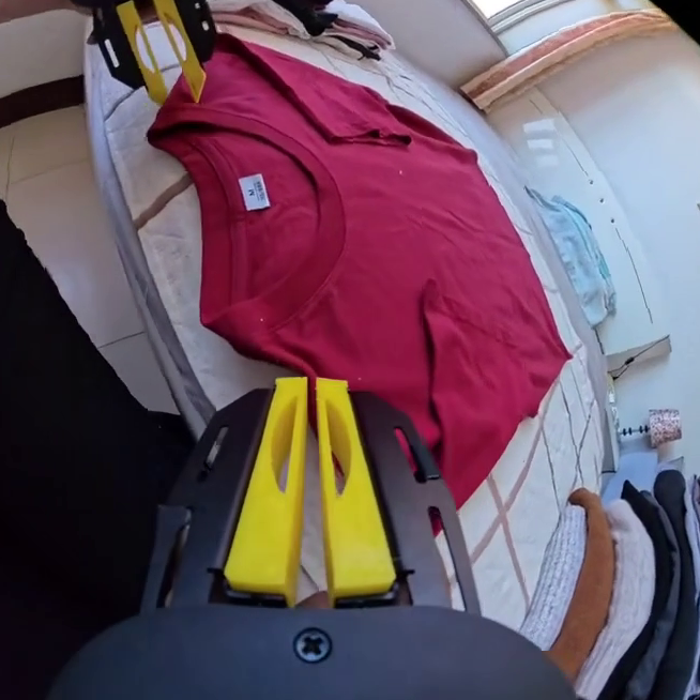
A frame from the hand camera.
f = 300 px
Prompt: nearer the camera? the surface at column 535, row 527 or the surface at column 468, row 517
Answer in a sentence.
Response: The nearer one is the surface at column 468, row 517.

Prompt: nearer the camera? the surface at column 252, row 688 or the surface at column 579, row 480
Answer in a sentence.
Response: The nearer one is the surface at column 252, row 688.

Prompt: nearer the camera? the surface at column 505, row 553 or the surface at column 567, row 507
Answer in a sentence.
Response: The nearer one is the surface at column 505, row 553.

